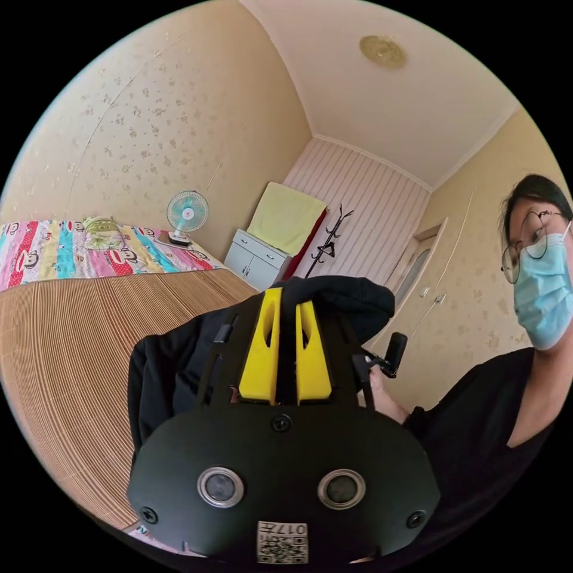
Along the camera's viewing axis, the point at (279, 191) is 247 cm out.
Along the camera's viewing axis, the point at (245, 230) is 271 cm out.
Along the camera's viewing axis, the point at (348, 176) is 250 cm out.
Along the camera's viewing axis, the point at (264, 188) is 253 cm out.
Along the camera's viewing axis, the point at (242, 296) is 123 cm out.
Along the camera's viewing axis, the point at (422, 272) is 170 cm out.
